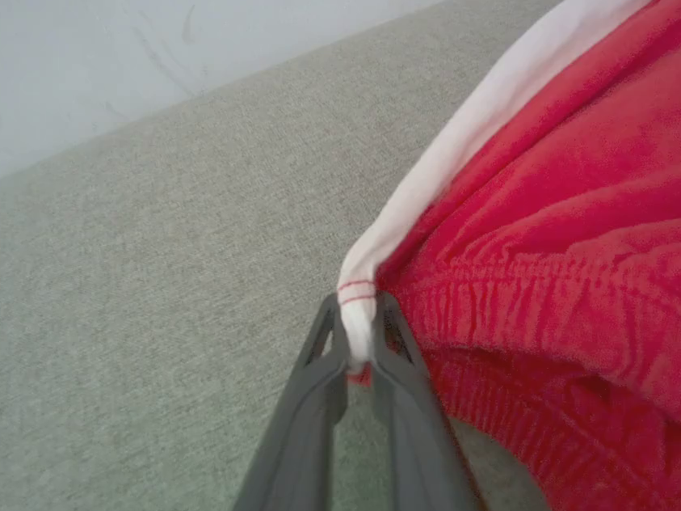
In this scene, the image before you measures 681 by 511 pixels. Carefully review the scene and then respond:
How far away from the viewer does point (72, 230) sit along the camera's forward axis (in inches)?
7.45

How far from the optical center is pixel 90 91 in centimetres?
34.8

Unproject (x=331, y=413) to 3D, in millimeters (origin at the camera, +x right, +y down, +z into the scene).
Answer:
(-2, 28, 72)

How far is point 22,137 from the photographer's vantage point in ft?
1.169

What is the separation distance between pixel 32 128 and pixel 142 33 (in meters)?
0.130

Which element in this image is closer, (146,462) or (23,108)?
(146,462)

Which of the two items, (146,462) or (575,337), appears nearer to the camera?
(575,337)

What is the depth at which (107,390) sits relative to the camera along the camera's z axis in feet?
0.427

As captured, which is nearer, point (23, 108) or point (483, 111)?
point (483, 111)

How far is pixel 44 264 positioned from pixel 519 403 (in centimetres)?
19.5

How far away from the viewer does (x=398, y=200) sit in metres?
0.129

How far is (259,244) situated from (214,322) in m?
0.031

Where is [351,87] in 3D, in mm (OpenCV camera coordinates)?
(5, -81, 190)

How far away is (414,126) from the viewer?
0.517 feet

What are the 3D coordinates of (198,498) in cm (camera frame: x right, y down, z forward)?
(-3.6, 6.2, 10.3)

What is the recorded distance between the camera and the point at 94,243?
17.7 cm

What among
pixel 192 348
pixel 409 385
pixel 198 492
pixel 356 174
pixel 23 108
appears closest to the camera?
pixel 409 385

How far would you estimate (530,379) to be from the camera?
98 mm

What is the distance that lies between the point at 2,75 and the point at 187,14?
0.494 feet

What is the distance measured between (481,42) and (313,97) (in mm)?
85

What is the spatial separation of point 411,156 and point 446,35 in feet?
0.311

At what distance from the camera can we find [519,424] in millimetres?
98

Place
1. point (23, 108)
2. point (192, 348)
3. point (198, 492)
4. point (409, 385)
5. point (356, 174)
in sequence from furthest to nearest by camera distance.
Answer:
1. point (23, 108)
2. point (356, 174)
3. point (192, 348)
4. point (198, 492)
5. point (409, 385)
